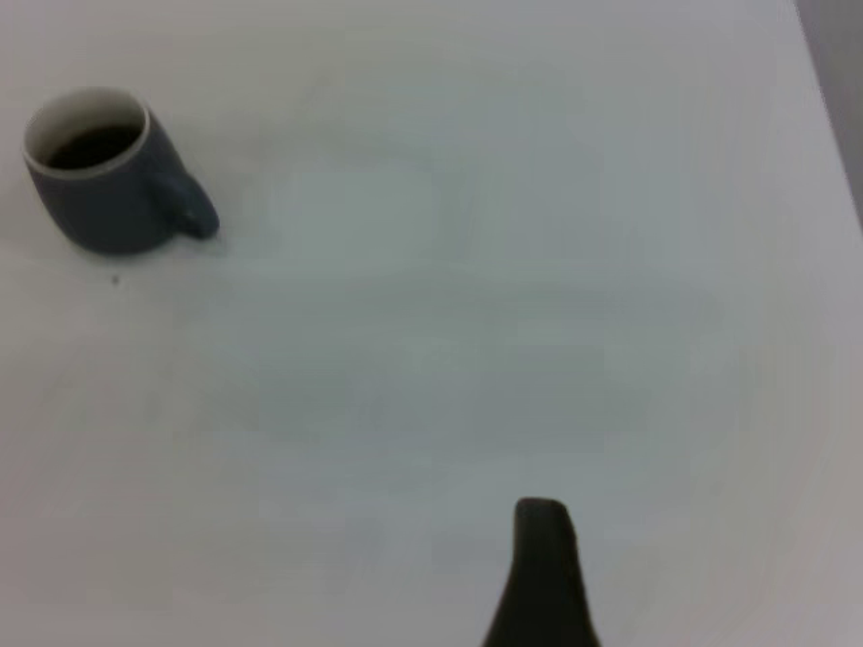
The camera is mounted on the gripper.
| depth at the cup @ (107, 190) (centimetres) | 52.3 |
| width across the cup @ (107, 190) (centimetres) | 9.7 |
